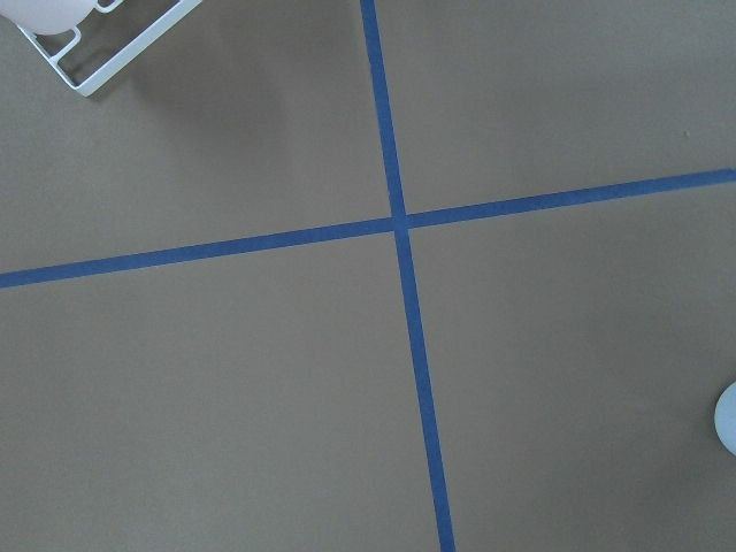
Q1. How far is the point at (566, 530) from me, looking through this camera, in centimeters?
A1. 36.5 cm

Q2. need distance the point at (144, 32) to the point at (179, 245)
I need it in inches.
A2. 5.8 in

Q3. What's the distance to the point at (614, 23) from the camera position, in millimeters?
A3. 372 mm

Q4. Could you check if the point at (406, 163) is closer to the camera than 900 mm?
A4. Yes

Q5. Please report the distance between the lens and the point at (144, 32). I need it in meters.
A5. 0.365 m

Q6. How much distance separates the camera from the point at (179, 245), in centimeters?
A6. 37.0 cm

